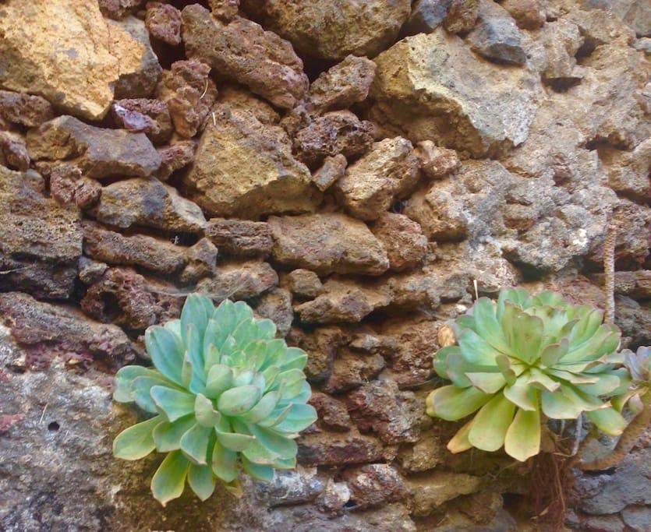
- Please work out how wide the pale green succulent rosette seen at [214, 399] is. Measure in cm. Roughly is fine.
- 17 cm
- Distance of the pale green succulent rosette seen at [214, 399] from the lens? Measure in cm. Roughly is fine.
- 71 cm
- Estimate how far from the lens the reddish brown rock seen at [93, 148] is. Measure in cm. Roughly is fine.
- 79 cm
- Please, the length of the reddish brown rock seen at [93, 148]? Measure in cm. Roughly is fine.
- 12 cm
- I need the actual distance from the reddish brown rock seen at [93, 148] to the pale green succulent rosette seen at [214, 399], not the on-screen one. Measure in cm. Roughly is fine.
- 26 cm
